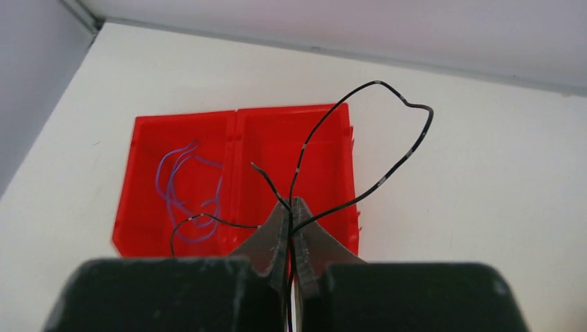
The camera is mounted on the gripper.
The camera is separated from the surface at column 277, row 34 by 18 in.
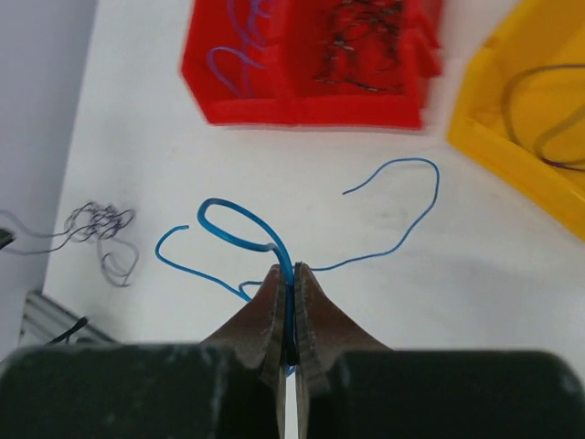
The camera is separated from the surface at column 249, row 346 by 3 in.
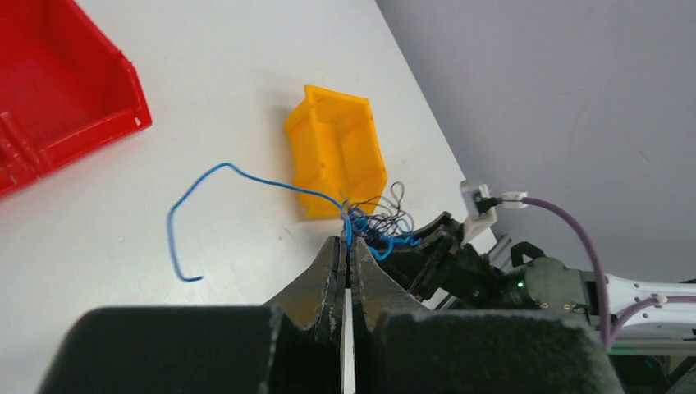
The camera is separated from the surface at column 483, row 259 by 16 in.
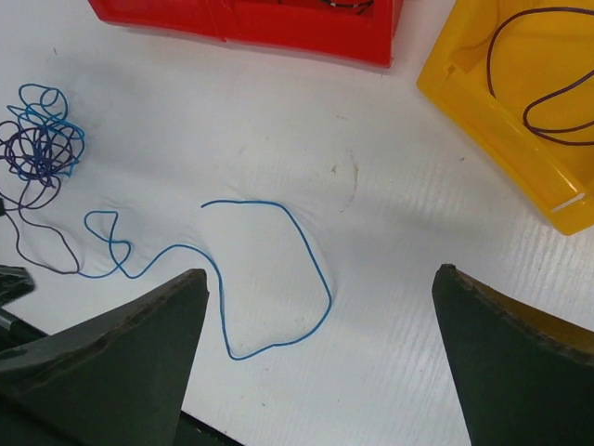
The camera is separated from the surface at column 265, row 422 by 13 in.
